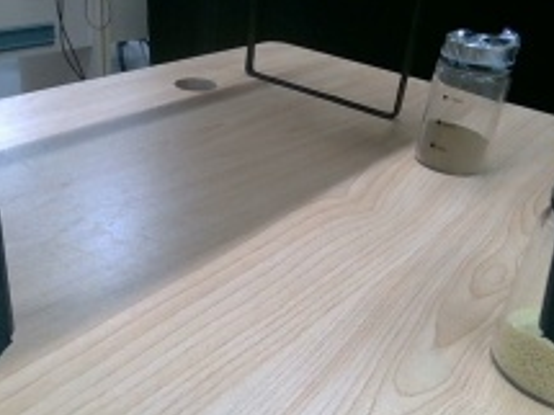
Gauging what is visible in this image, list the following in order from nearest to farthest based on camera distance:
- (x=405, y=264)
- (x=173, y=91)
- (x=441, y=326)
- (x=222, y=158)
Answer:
(x=441, y=326)
(x=405, y=264)
(x=222, y=158)
(x=173, y=91)

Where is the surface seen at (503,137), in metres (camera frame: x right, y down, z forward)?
(0.249, -0.078, 0.651)

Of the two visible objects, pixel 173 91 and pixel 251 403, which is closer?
pixel 251 403

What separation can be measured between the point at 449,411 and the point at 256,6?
614mm

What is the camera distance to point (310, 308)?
35.4cm

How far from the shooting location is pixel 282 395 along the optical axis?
0.29 metres

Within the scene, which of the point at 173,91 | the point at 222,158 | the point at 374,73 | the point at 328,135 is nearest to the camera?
the point at 222,158

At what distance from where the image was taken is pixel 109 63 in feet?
6.12

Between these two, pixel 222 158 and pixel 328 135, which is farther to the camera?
pixel 328 135

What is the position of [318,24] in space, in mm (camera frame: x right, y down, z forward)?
(105, -481, 1485)

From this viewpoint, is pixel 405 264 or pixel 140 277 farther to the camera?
pixel 405 264

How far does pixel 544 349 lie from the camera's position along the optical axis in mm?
296

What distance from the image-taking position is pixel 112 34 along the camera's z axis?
183.7 centimetres

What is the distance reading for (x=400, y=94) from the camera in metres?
0.67

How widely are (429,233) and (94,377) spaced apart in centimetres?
27.7

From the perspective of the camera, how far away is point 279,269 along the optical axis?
1.270 feet

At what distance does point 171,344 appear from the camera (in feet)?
1.02

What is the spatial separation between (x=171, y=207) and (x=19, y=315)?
159mm

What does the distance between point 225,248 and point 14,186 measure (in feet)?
0.64

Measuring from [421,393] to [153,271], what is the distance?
178 mm

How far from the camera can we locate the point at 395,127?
2.137 ft

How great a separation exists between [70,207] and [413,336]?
26.8cm

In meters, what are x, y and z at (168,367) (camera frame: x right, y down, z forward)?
(-0.058, 0.085, 0.296)
